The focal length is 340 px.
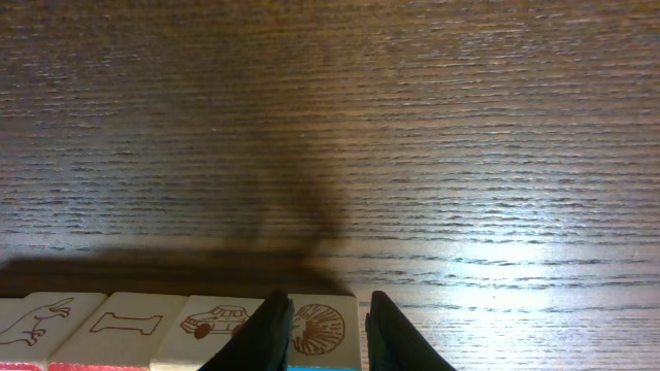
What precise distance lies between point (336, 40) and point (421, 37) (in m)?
0.023

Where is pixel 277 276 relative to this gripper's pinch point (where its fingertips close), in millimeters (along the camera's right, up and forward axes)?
(-17, 2, 23)

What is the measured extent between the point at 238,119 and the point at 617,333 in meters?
0.151

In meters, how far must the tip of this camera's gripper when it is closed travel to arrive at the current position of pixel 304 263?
0.023

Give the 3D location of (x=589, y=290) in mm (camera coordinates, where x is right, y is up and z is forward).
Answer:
(90, -36, 114)

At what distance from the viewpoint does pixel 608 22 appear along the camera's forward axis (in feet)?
0.281

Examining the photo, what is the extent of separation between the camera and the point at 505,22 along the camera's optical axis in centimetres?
8.7

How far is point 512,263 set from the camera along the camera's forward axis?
4.38 inches

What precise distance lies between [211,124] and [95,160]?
1.61 inches

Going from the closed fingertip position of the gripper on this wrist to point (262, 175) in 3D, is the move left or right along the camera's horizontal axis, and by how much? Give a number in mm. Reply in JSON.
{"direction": "left", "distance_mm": 20}

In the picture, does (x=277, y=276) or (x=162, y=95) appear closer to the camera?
(x=162, y=95)

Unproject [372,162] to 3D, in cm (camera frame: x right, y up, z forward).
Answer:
(1.4, 0.7, 10.2)

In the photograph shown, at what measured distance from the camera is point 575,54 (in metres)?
0.089

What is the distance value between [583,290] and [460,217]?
2.08 inches

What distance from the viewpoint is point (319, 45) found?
9.1 centimetres

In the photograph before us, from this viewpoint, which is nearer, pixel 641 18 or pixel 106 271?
pixel 641 18

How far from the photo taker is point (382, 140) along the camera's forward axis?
99 mm

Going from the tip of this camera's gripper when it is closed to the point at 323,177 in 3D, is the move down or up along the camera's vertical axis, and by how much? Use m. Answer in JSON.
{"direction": "up", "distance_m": 0.037}

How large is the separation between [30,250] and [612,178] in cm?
19.5

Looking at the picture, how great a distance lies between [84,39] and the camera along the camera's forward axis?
93 mm

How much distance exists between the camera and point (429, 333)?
0.123 metres

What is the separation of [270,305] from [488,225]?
72mm

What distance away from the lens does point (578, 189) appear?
0.102 meters

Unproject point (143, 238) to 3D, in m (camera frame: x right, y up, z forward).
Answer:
(-0.063, -0.019, 0.115)
